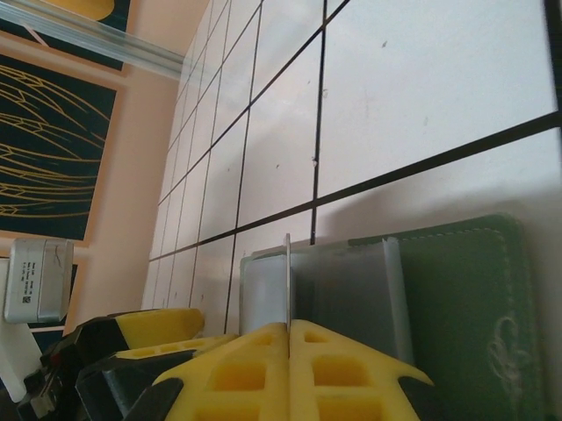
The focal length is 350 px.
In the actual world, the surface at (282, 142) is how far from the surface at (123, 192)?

I'd say 0.540 m.

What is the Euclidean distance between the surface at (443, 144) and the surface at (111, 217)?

0.647 m or so.

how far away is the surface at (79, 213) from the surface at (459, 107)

About 0.665 m.

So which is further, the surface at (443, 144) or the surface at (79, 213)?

The surface at (79, 213) is deeper.

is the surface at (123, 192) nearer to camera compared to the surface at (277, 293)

No

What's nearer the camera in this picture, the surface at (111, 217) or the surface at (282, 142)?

The surface at (282, 142), I think.

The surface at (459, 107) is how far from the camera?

Approximately 0.101 m.

